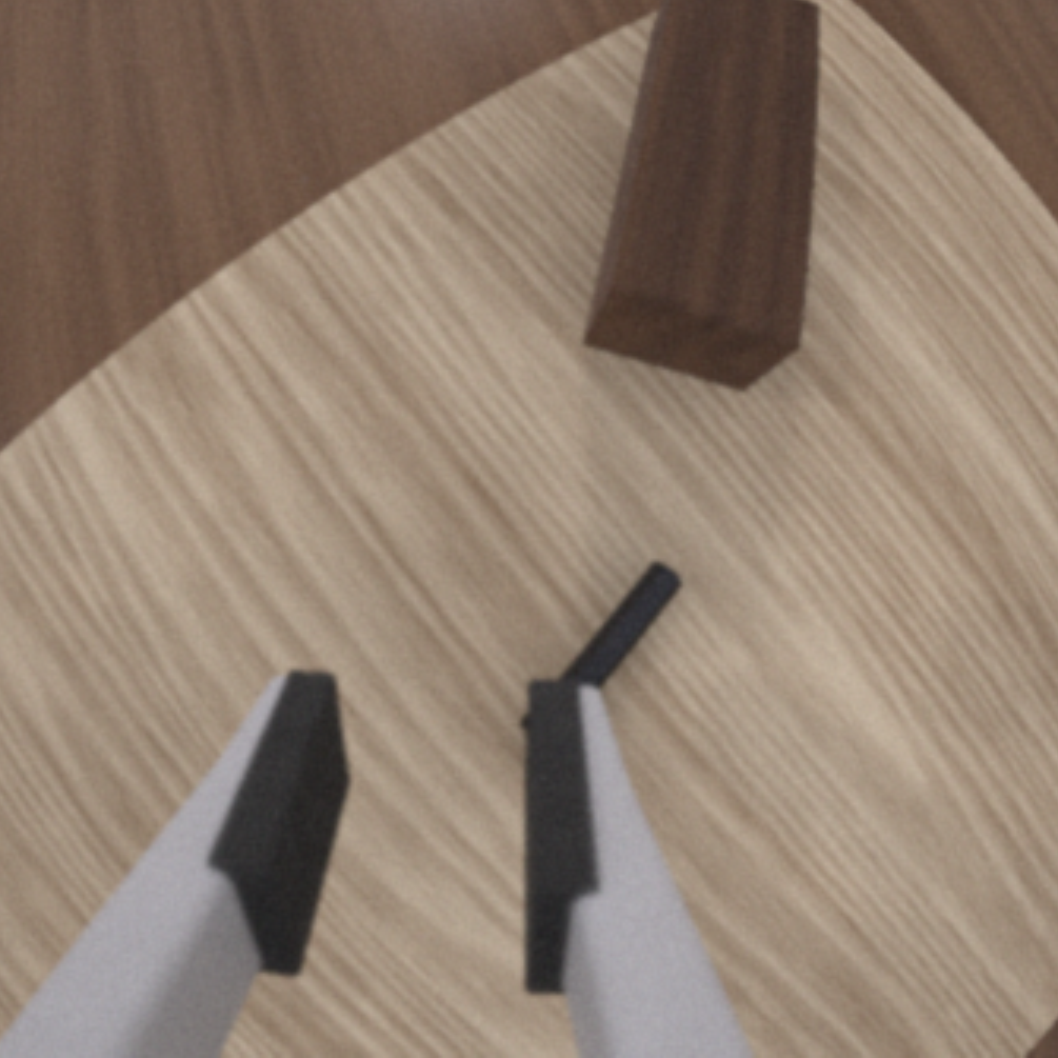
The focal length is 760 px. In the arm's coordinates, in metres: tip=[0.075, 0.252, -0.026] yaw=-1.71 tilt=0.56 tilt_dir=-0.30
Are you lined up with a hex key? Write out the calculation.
Hex key: pixel (623, 630)
Spot straight below the gripper: (435, 700)
Gap right in the picture ~ 0.034 m
Gap up in the picture ~ 0.014 m
Picture right, in the arm's axes = (cos(yaw), sin(yaw)) = (cos(-1.71), sin(-1.71)) = (-0.139, -0.990)
Picture up, in the arm's axes = (-sin(yaw), cos(yaw)) = (0.990, -0.139)
Move = gap right * picture right + gap up * picture up = 0.034 * (-0.139, -0.990) + 0.014 * (0.990, -0.139) = (0.009, -0.036) m
New position = tip + move = (0.075, 0.252) + (0.009, -0.036) = (0.084, 0.216) m
Distance to move = sqrt(0.009**2 + (-0.036)**2) = 0.037 m
Lined up (within 0.02 m)? 0.037 >= 0.02, so no
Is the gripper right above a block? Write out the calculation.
Block: pixel (715, 184)
Spot straight below the gripper: (435, 700)
Gap right in the picture ~ 0.048 m
Gap up in the picture ~ 0.095 m
Picture right, in the arm's axes = (cos(yaw), sin(yaw)) = (cos(-1.71), sin(-1.71)) = (-0.139, -0.990)
Picture up, in the arm's axes = (-sin(yaw), cos(yaw)) = (0.990, -0.139)
Move = gap right * picture right + gap up * picture up = 0.048 * (-0.139, -0.990) + 0.095 * (0.990, -0.139) = (0.087, -0.061) m
New position = tip + move = (0.075, 0.252) + (0.087, -0.061) = (0.162, 0.191) m
Distance to move = sqrt(0.087**2 + (-0.061)**2) = 0.106 m
Lined up (within 0.02 m)? 0.106 >= 0.02, so no
